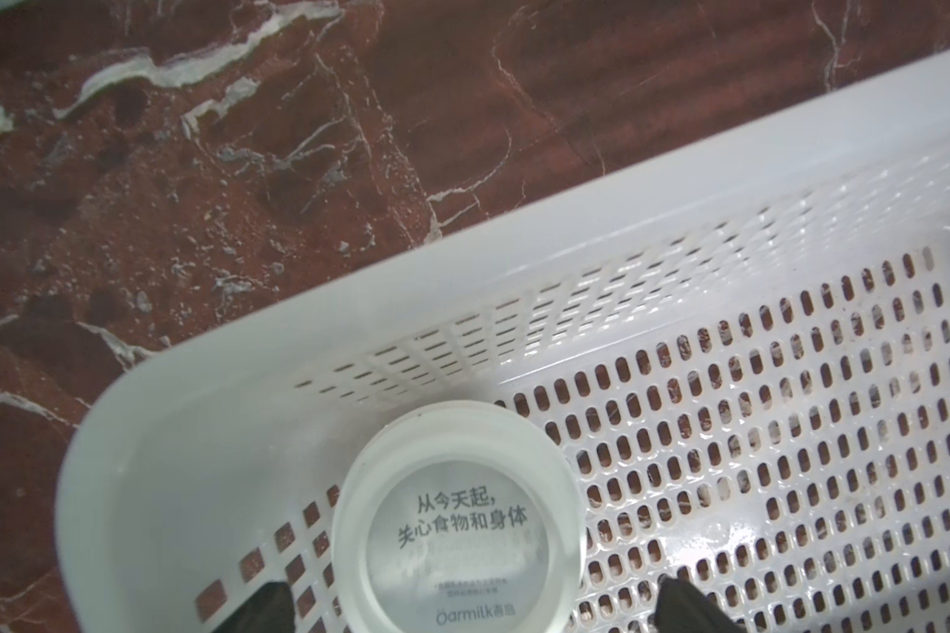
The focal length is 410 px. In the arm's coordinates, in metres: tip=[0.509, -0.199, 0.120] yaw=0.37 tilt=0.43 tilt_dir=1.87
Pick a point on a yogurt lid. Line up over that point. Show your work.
Yogurt lid: at (456, 551)
Spot straight below the gripper: (473, 587)
Offset right in the image ≈ -0.004 m
Offset up in the image ≈ 0.008 m
Image right, in the arm's axes = (cos(yaw), sin(yaw)) = (cos(0.37), sin(0.37)) = (0.932, 0.362)
Image up, in the arm's axes = (-sin(yaw), cos(yaw)) = (-0.362, 0.932)
Move = offset right · image right + offset up · image up = -0.004 · (0.932, 0.362) + 0.008 · (-0.362, 0.932) = (-0.007, 0.006) m
Target = tip + move = (0.509, -0.199) + (-0.007, 0.006) = (0.502, -0.193) m
Distance to move = √((-0.007)² + 0.006²) = 0.009 m
Lined up before moving (within 0.02 m)? 0.009 < 0.02, so yes
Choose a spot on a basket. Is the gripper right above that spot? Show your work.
Basket: at (281, 356)
Spot straight below the gripper: (473, 587)
Offset right in the image ≈ -0.040 m
Offset up in the image ≈ 0.053 m
Image right, in the arm's axes = (cos(yaw), sin(yaw)) = (cos(0.37), sin(0.37)) = (0.932, 0.362)
Image up, in the arm's axes = (-sin(yaw), cos(yaw)) = (-0.362, 0.932)
Move = offset right · image right + offset up · image up = -0.040 · (0.932, 0.362) + 0.053 · (-0.362, 0.932) = (-0.056, 0.035) m
Target = tip + move = (0.509, -0.199) + (-0.056, 0.035) = (0.453, -0.164) m
Distance to move = √((-0.056)² + 0.035²) = 0.066 m
Lined up (within 0.02 m)? 0.066 ≥ 0.02, so no
